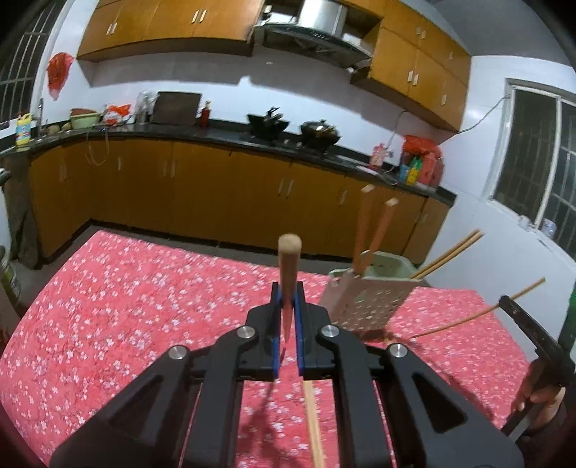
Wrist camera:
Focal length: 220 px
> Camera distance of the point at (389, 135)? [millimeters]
1849 mm.
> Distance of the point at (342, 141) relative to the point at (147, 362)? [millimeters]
2041 mm.
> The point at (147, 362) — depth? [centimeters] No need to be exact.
21 cm.
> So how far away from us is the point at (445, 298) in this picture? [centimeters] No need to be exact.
52 cm.
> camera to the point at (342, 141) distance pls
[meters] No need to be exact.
1.84 m.
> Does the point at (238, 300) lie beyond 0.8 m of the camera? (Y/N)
N.
